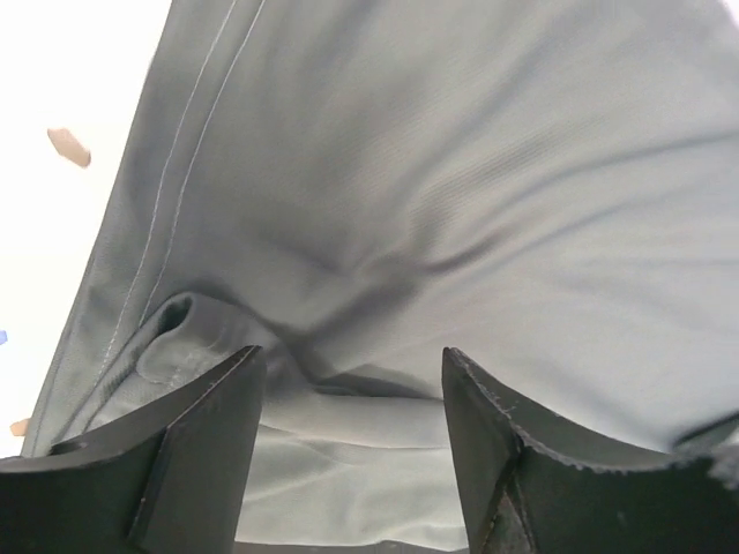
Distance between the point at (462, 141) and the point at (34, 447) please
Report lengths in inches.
about 7.7 inches
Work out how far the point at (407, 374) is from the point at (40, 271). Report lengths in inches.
about 5.7 inches
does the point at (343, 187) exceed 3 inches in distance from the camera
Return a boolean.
true
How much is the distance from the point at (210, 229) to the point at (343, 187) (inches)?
about 1.8 inches
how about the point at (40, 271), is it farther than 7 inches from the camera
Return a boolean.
false
